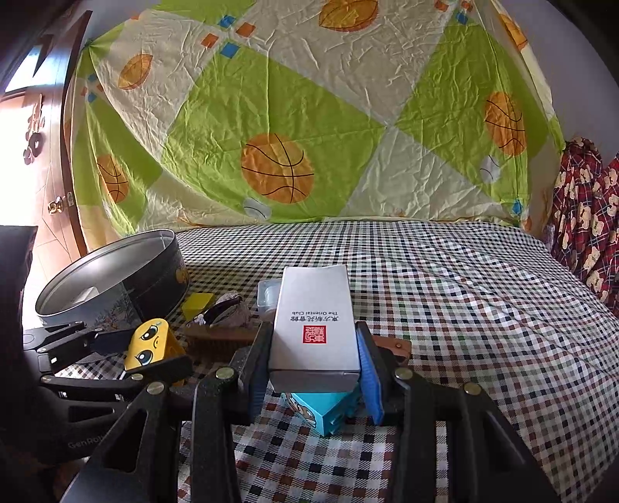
object width the white box (cm): 4
